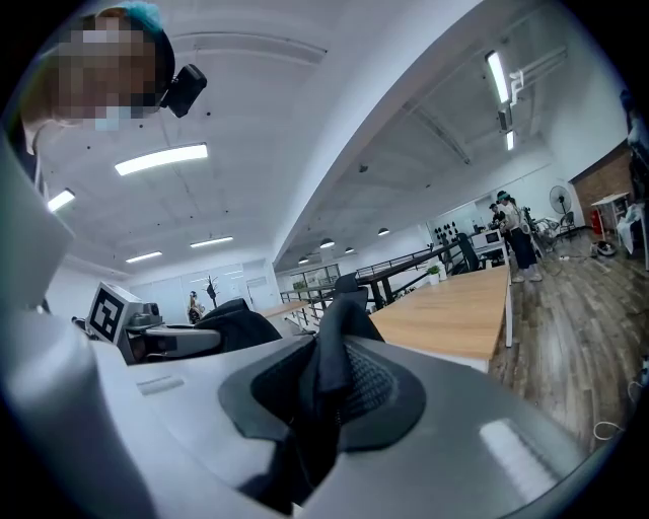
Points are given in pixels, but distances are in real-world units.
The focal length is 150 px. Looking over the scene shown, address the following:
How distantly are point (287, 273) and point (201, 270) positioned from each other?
3254 mm

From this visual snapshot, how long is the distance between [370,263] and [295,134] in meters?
6.153

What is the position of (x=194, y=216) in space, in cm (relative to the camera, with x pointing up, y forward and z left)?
(126.6, 357.8, 381.2)

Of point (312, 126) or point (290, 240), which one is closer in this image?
point (312, 126)

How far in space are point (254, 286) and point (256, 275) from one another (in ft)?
1.343

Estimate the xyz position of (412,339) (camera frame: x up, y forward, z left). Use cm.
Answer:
(-35.6, 58.9, -39.1)

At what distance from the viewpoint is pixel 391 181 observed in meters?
4.756

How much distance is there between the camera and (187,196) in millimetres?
2826

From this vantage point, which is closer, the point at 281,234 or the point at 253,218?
the point at 281,234

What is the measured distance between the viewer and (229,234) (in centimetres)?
510.2

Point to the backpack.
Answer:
(237, 324)

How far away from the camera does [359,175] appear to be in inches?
158.53

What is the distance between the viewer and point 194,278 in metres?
4.275

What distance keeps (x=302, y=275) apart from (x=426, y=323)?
237.23 inches

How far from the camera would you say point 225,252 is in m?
4.903

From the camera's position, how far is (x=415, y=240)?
6.401 metres

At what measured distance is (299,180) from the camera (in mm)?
2305

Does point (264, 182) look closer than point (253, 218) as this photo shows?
Yes
